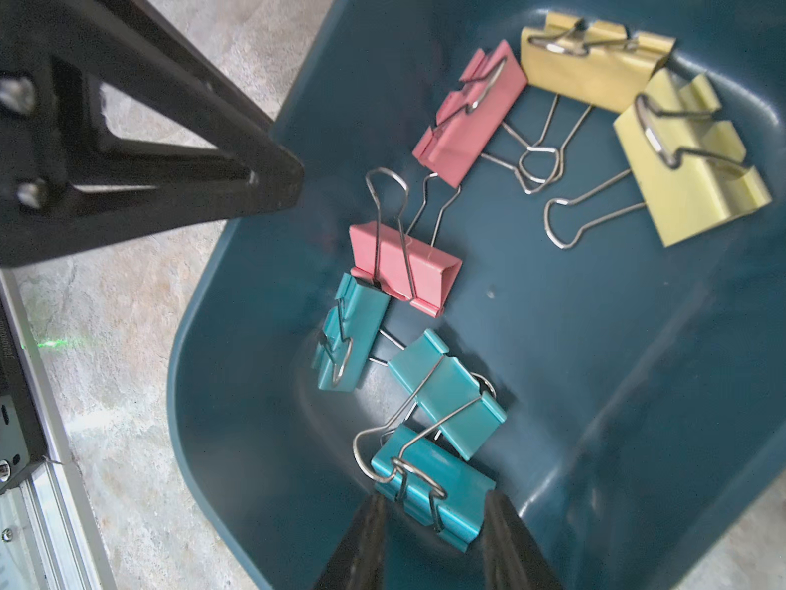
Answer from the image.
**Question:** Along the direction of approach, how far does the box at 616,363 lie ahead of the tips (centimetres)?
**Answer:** The box at 616,363 is 5.1 centimetres ahead.

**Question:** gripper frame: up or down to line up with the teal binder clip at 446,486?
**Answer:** Go down.

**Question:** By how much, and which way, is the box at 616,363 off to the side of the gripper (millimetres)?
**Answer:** 73 millimetres right or so.

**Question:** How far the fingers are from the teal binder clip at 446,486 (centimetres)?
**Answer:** The teal binder clip at 446,486 is 5.2 centimetres away.

